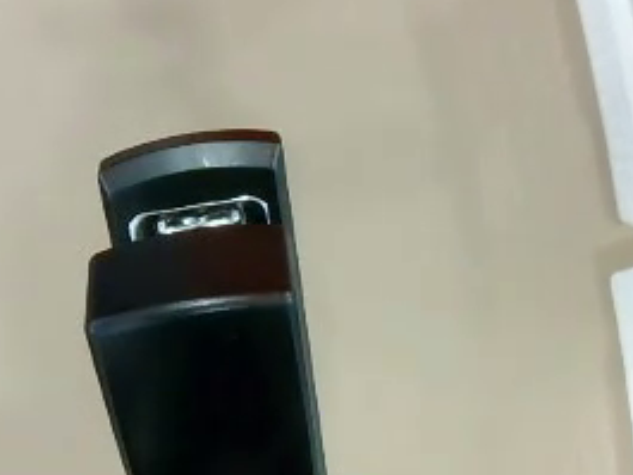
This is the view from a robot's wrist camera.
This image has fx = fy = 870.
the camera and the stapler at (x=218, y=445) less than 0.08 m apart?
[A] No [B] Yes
A

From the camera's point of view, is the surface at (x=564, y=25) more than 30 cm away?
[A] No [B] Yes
B

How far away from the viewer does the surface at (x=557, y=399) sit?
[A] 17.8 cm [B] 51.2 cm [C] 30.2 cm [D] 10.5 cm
B

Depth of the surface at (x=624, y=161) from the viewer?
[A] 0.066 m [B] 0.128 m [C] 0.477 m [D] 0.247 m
C

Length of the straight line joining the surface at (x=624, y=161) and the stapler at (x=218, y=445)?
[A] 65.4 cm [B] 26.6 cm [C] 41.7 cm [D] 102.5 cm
C

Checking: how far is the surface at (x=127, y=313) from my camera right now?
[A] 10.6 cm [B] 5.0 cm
A

